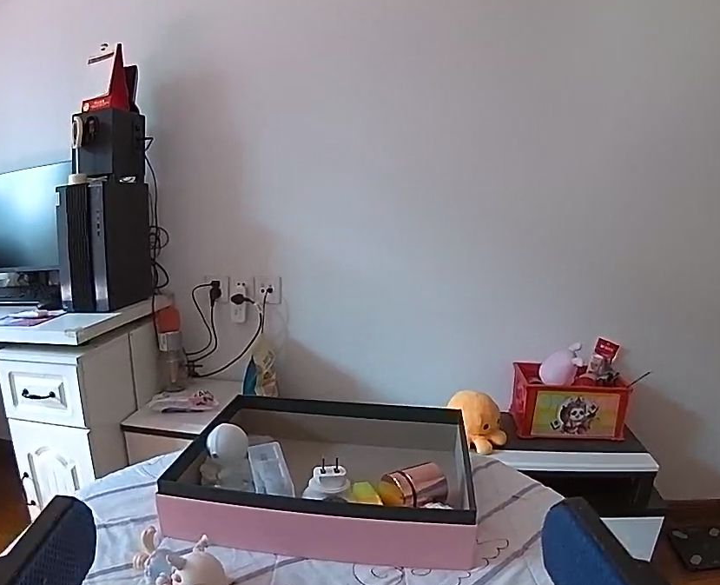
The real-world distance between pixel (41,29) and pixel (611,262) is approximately 221 centimetres.
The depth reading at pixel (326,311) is 165 centimetres.
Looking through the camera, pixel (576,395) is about 139 centimetres away.
